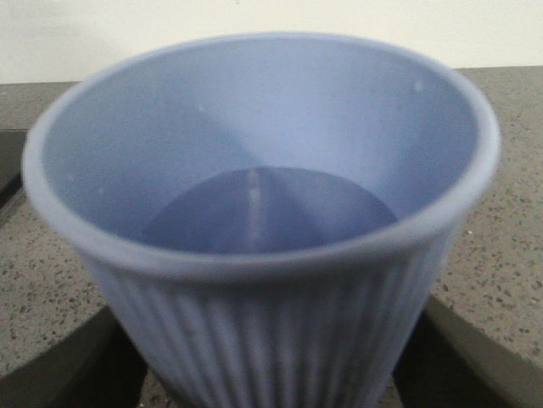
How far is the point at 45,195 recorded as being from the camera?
0.066 m

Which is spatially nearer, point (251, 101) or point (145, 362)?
point (145, 362)

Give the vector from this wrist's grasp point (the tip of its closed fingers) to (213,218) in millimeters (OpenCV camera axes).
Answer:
(-18, -25, 1)

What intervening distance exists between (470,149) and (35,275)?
0.198 metres

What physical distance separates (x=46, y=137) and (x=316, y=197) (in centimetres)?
7.1

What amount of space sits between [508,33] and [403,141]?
307 mm

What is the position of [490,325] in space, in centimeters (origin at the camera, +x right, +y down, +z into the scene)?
(8.2, 5.0, 16.0)

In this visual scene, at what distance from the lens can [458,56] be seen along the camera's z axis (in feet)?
1.144

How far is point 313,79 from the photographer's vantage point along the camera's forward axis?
0.110m

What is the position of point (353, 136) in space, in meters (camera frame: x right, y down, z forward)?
(0.021, -0.016, 0.112)

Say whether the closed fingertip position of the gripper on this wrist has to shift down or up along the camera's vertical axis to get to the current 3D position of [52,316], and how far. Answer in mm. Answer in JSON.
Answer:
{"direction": "down", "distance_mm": 20}

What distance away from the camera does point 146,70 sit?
0.101 m

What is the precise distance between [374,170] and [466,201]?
0.134ft

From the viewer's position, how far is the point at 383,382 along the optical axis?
0.075m

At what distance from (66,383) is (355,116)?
0.085 meters

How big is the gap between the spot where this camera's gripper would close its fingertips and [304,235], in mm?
22

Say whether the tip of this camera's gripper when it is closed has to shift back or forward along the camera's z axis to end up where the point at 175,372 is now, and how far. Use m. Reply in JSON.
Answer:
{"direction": "back", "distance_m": 0.044}

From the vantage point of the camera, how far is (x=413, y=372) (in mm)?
71

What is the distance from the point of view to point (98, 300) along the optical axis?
183mm

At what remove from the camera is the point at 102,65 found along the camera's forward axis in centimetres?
37.9

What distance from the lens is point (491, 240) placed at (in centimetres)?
19.6

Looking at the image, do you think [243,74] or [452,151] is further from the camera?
[243,74]

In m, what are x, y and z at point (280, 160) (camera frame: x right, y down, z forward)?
(0.002, -0.010, 0.124)

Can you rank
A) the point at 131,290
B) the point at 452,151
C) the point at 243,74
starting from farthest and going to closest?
1. the point at 243,74
2. the point at 452,151
3. the point at 131,290

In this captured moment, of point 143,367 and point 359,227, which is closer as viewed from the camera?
point 143,367

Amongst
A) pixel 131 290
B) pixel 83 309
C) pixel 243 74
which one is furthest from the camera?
pixel 83 309
